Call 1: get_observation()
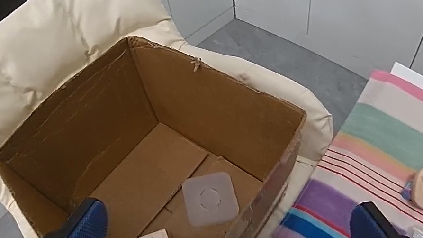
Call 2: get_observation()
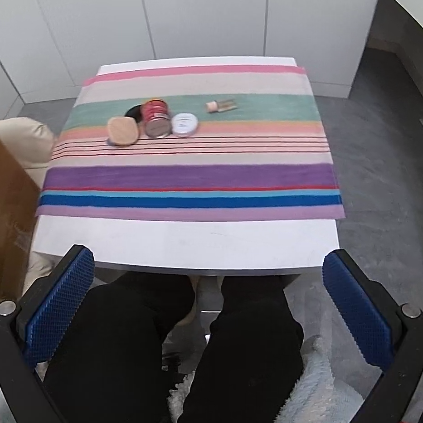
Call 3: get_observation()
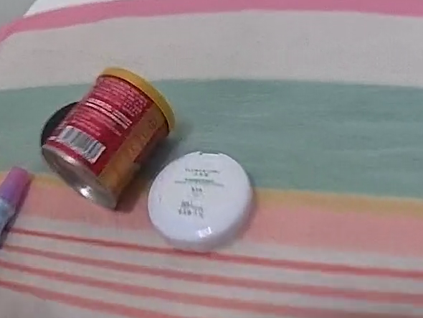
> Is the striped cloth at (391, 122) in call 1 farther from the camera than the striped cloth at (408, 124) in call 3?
yep
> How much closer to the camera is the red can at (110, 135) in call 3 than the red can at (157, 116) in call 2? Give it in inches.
11.9 inches
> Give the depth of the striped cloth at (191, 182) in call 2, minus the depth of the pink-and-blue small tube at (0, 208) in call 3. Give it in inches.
9.7 inches
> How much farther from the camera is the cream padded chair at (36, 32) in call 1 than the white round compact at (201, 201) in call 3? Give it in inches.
8.0 inches
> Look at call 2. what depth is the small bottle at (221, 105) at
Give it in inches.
around 23.5 inches
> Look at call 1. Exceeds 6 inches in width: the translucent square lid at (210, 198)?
nope
